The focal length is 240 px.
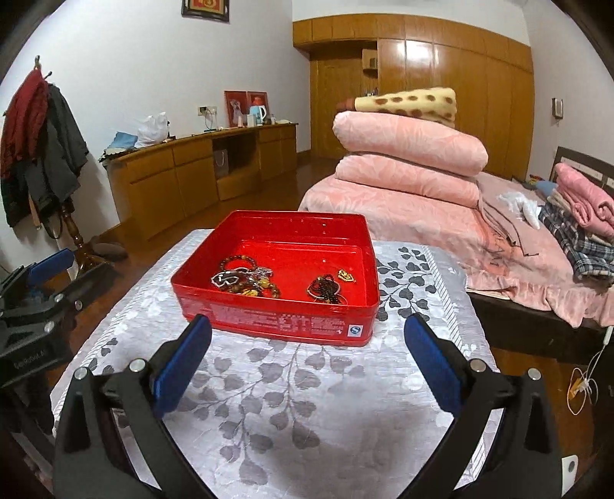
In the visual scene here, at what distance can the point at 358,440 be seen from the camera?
161 mm

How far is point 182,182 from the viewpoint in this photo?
4.941 ft

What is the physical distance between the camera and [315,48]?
2.80 meters

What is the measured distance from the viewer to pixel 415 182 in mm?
834

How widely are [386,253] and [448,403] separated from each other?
1.241 ft

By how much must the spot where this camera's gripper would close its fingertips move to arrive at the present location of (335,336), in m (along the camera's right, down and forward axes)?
(0.030, 0.058, 0.121)

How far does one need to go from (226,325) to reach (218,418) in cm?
11.7

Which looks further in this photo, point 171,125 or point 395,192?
point 171,125

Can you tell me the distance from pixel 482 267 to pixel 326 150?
3662mm

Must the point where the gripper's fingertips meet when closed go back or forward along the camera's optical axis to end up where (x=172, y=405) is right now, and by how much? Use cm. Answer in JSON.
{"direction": "back", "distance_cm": 6.7}

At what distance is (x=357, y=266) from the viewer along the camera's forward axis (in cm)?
39.4

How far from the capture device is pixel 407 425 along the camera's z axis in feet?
0.55

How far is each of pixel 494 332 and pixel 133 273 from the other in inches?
73.01

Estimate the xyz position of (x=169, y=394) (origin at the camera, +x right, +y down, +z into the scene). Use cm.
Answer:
(-5.0, 5.1, 6.2)

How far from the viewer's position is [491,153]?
2232 millimetres

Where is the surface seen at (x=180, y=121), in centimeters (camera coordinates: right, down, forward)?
(-118.7, -120.1, 170.4)

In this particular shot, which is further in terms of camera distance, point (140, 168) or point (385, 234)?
point (140, 168)

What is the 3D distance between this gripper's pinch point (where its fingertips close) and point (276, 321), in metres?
0.13

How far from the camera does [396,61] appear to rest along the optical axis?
2.21 m

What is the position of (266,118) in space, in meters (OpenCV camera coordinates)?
(-0.452, -1.428, 2.206)

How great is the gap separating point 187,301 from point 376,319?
241 millimetres

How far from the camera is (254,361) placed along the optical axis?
0.24 m

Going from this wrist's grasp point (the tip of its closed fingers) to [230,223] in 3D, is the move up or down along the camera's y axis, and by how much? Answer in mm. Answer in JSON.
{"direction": "up", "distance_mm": 88}

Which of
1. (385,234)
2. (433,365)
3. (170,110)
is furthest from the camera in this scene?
(170,110)

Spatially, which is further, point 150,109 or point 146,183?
point 150,109

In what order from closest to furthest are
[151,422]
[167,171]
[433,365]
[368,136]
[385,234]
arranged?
[151,422] → [433,365] → [385,234] → [368,136] → [167,171]

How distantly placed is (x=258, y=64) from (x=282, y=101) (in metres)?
0.74
